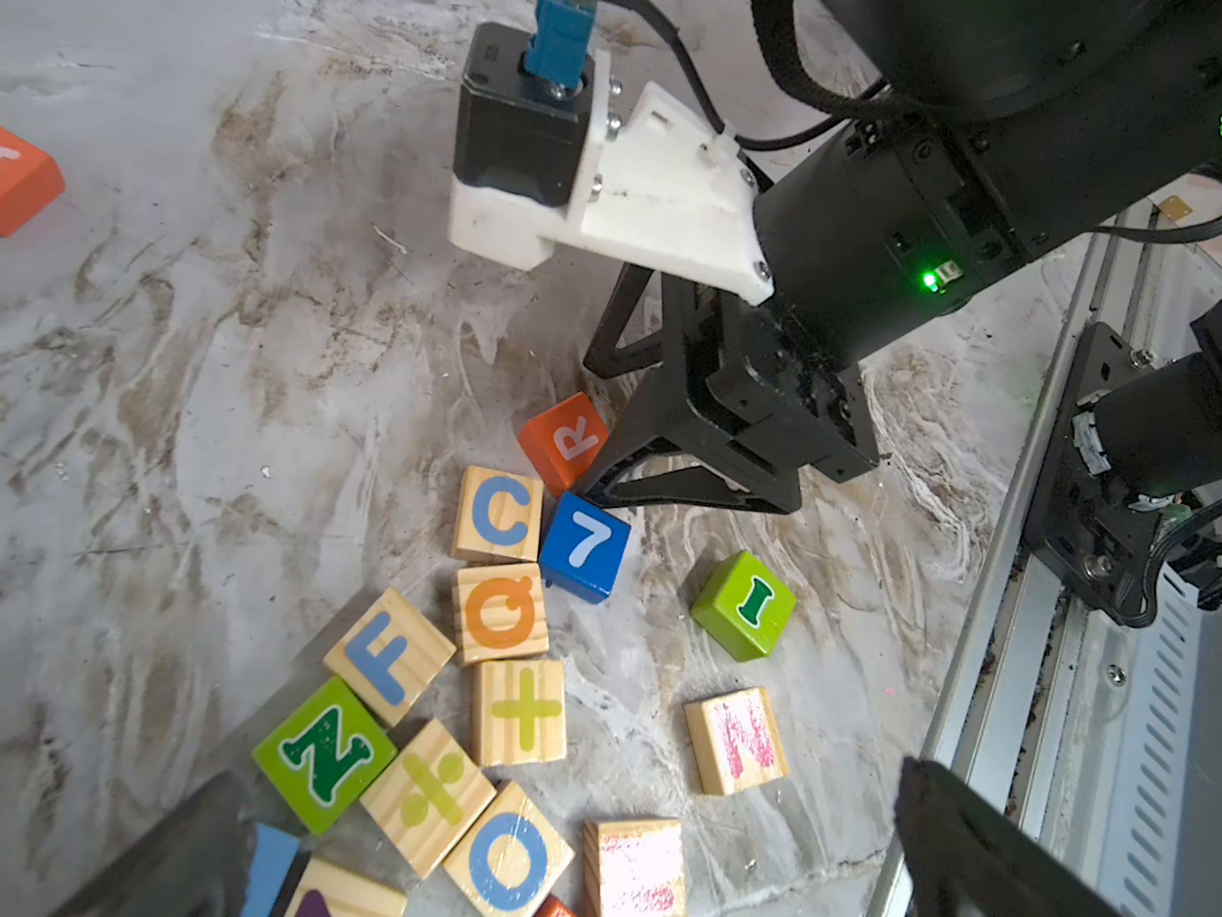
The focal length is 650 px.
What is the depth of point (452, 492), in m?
0.247
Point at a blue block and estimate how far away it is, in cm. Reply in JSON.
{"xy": [583, 545], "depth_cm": 24.1}
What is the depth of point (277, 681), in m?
0.204
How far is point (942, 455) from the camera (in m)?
0.351
